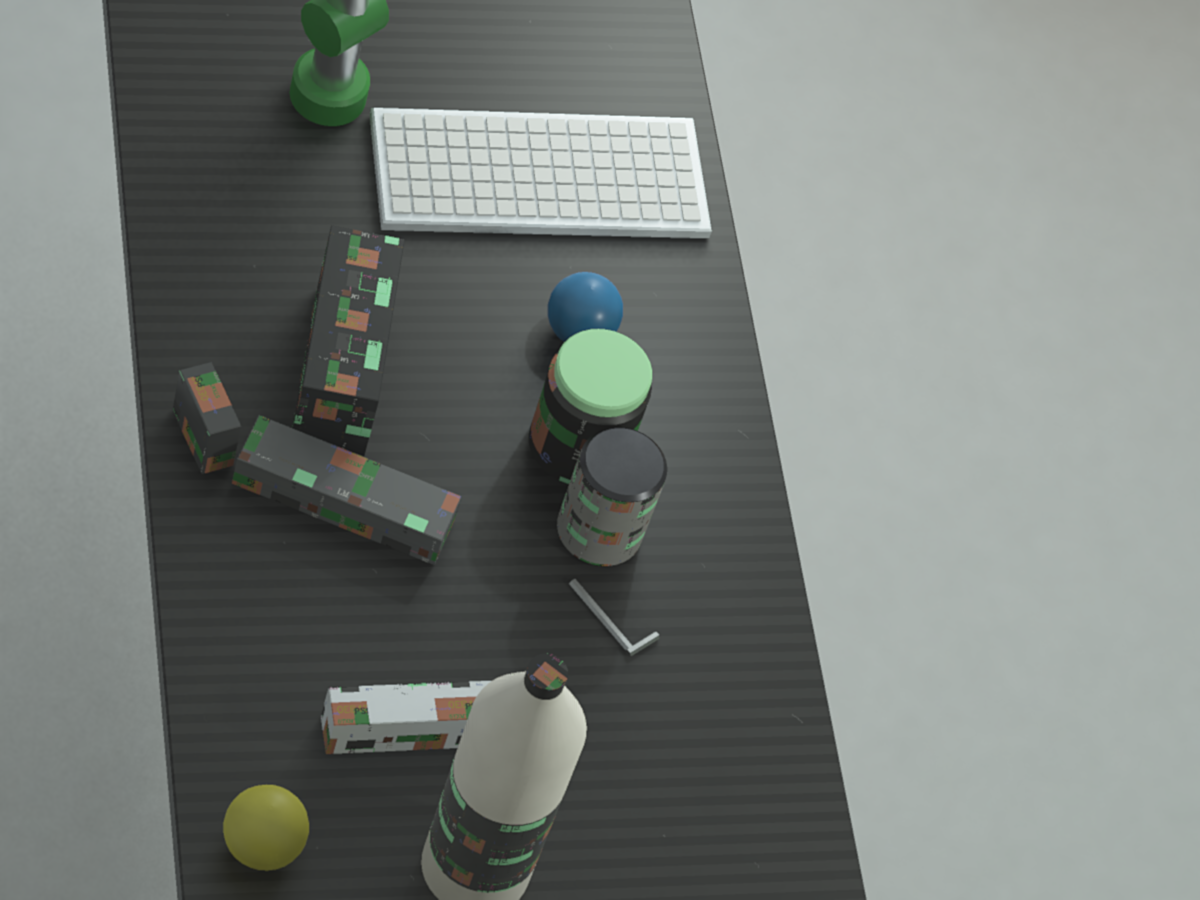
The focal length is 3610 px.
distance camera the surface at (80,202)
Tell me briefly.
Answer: The camera is 414 centimeters from the surface at (80,202).
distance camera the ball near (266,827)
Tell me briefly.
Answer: The camera is 279 centimeters from the ball near (266,827).
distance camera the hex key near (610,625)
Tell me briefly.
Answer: The camera is 302 centimeters from the hex key near (610,625).
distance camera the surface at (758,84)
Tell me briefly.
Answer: The camera is 444 centimeters from the surface at (758,84).
